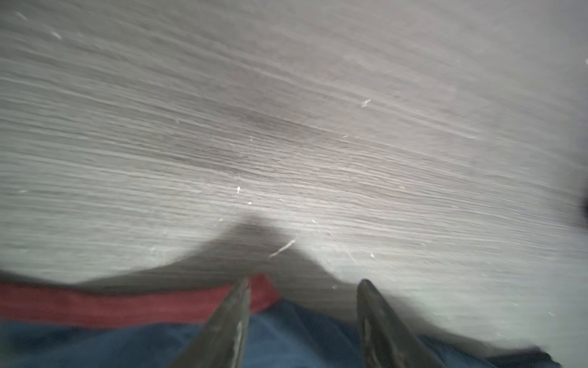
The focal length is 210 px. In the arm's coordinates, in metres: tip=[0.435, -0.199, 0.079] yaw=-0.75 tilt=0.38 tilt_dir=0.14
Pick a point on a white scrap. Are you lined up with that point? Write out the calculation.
White scrap: pixel (292, 240)
Where the gripper would land: (275, 232)
Offset right in the picture ≈ 0.014 m
Offset up in the picture ≈ -0.008 m
Picture right, in the arm's axes = (cos(yaw), sin(yaw)) = (cos(-0.75), sin(-0.75)) = (0.732, -0.682)
Picture up, in the arm's axes = (-sin(yaw), cos(yaw)) = (0.682, 0.732)
Move = offset right · picture right + offset up · picture up = 0.014 · (0.732, -0.682) + (-0.008) · (0.682, 0.732) = (0.005, -0.015) m
Goal = tip + move = (0.435, -0.199) + (0.005, -0.015) = (0.440, -0.214) m
Length of the move = √(0.005² + (-0.015)²) = 0.016 m
Lined up (within 0.02 m)? 0.016 < 0.02, so yes
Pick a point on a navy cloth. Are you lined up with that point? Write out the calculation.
Navy cloth: pixel (113, 348)
Where the gripper would land: (275, 232)
Offset right in the picture ≈ -0.104 m
Offset up in the picture ≈ -0.054 m
Picture right, in the arm's axes = (cos(yaw), sin(yaw)) = (cos(-0.75), sin(-0.75)) = (0.732, -0.682)
Picture up, in the arm's axes = (-sin(yaw), cos(yaw)) = (0.682, 0.732)
Move = offset right · picture right + offset up · picture up = -0.104 · (0.732, -0.682) + (-0.054) · (0.682, 0.732) = (-0.113, 0.031) m
Goal = tip + move = (0.435, -0.199) + (-0.113, 0.031) = (0.322, -0.168) m
Length of the move = √((-0.113)² + 0.031²) = 0.117 m
Lined up (within 0.02 m)? 0.117 ≥ 0.02, so no
